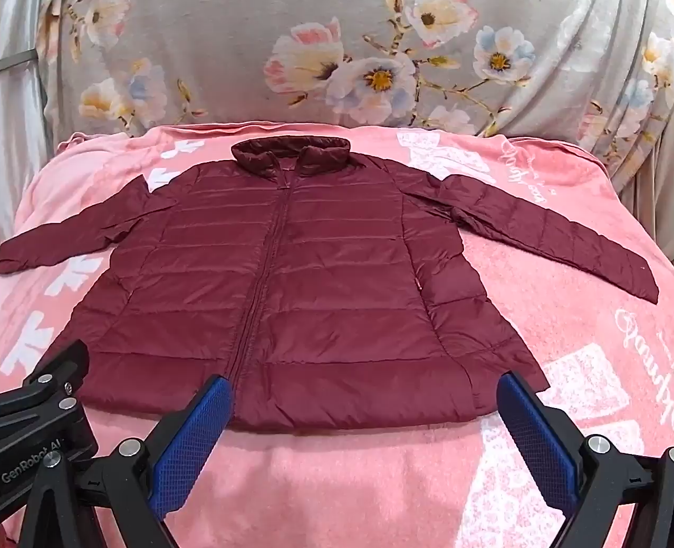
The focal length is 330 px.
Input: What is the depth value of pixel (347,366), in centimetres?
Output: Looks like 26.0 centimetres.
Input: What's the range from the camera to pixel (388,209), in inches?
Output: It's 19.0 inches away.
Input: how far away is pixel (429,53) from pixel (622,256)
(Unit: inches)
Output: Roughly 23.5 inches.
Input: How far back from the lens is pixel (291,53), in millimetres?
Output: Close to 594 millimetres.
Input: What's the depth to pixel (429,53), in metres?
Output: It's about 0.612 metres away.
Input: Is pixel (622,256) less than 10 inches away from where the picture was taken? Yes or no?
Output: No.
